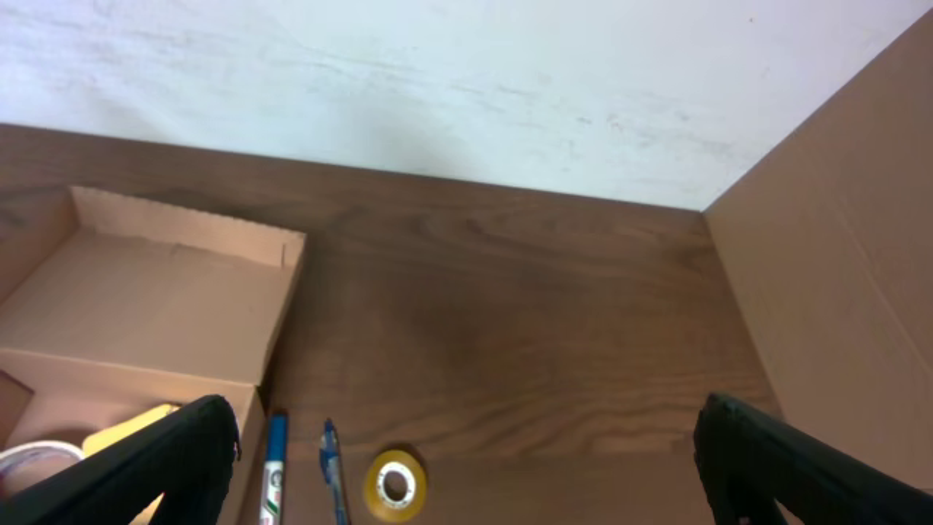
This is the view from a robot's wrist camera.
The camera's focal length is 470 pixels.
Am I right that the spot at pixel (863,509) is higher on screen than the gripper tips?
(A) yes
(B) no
(B)

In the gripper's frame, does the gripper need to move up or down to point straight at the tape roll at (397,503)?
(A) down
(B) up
(A)

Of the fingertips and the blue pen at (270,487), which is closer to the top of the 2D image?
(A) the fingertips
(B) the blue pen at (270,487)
(A)

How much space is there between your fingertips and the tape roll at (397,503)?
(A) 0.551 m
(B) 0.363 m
(B)

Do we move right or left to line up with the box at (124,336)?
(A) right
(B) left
(B)

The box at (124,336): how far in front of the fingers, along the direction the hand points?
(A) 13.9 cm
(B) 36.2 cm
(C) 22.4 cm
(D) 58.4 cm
(C)

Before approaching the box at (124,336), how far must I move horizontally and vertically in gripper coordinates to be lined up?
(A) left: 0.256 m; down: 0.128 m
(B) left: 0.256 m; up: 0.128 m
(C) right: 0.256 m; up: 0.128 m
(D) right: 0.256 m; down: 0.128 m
(A)

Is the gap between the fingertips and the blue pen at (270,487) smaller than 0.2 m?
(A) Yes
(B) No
(B)

